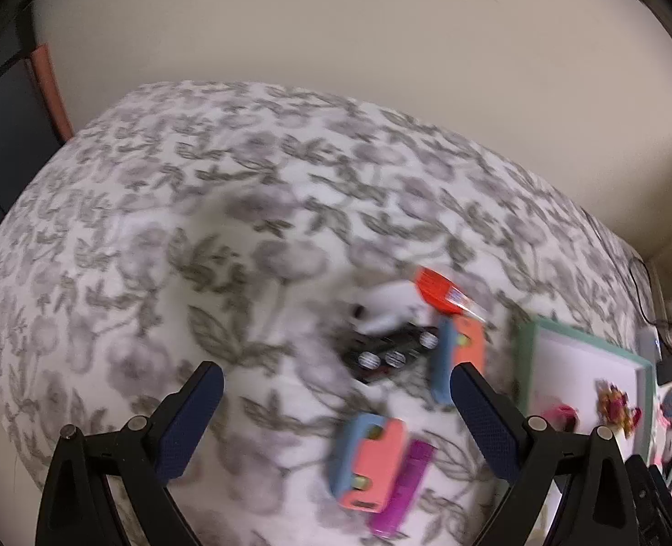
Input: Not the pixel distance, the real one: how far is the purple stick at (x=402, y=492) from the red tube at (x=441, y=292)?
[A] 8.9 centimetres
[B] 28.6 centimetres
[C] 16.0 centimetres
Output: C
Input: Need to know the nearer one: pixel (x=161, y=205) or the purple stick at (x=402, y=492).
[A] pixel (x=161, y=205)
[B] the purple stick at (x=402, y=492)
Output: B
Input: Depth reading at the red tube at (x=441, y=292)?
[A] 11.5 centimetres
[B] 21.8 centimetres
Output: B
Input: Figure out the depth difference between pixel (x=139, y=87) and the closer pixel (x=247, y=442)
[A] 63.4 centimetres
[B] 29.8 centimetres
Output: B
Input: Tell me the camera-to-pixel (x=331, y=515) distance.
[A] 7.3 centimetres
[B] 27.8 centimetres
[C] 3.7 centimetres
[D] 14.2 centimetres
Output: D
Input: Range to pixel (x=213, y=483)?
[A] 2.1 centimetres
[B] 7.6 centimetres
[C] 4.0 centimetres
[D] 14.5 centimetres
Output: D
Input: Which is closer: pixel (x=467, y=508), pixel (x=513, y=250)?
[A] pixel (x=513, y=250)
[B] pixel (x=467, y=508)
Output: B
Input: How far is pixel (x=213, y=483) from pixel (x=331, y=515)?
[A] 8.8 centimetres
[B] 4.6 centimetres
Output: A
